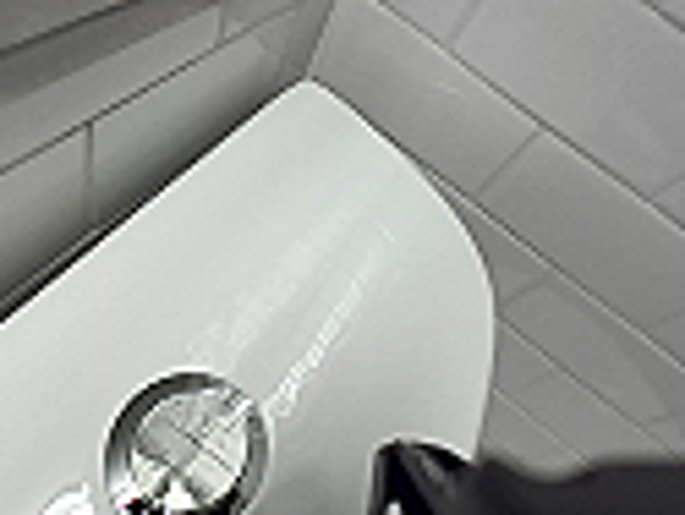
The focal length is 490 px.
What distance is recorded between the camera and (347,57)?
0.380 meters

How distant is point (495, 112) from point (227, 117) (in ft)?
0.614

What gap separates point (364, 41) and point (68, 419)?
1.013 feet

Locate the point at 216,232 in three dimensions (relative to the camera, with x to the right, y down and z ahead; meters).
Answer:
(-0.068, -0.013, 0.262)

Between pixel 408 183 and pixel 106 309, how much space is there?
8.17 inches

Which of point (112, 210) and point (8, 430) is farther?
point (112, 210)

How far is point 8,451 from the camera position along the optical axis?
185mm

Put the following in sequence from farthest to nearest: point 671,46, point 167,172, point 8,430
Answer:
1. point 167,172
2. point 671,46
3. point 8,430

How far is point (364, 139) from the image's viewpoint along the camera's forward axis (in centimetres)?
34.4

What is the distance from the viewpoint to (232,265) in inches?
10.05

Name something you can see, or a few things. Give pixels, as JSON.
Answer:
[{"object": "round chrome flush button", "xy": [189, 446]}]

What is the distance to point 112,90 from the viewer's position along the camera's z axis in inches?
8.89

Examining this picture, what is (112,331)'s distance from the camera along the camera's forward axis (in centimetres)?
21.8

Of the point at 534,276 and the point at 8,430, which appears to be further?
the point at 534,276

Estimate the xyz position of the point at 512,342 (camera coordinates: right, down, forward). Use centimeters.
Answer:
(15.1, 7.6, 44.2)

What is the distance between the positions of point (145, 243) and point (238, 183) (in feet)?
0.220

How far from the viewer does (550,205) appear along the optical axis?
352mm

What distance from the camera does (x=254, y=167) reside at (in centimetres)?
29.7
